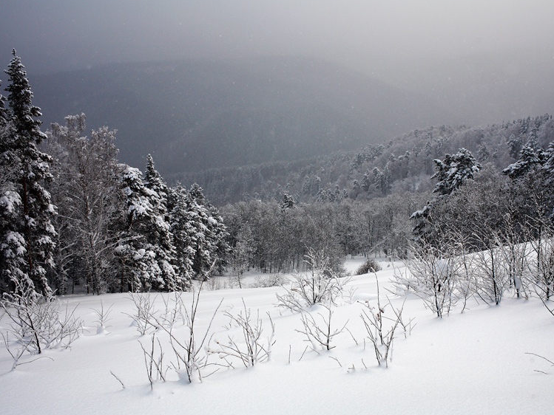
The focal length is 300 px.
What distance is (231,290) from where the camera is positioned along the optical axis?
1350 cm

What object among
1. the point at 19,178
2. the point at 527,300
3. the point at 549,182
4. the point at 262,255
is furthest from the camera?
the point at 262,255

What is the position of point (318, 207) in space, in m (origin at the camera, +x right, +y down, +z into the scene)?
(10.97, 0.16, 78.38)

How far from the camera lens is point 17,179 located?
13423 millimetres

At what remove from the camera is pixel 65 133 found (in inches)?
673

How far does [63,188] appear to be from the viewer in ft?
61.0

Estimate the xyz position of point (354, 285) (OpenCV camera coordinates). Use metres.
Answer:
(2.44, 2.44, 9.30)

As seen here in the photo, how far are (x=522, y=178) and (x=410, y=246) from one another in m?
26.5

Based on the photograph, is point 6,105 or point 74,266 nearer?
point 6,105

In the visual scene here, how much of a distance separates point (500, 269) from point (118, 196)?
1879cm

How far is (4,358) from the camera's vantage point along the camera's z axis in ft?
14.6

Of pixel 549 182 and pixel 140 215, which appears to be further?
pixel 549 182

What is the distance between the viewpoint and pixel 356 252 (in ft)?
224

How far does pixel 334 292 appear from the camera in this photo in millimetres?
6408

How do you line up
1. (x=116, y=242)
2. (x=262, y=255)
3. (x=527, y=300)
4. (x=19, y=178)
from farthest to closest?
1. (x=262, y=255)
2. (x=116, y=242)
3. (x=19, y=178)
4. (x=527, y=300)

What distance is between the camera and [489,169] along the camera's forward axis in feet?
105

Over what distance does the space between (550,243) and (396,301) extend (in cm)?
263

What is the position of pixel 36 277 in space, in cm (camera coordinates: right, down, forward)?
(-1020, 300, 1366)

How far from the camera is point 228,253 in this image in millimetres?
44814

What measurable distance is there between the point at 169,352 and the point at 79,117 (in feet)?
64.2

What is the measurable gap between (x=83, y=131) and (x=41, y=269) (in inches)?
365

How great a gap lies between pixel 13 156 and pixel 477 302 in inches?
656

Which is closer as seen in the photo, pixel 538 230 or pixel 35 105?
pixel 538 230
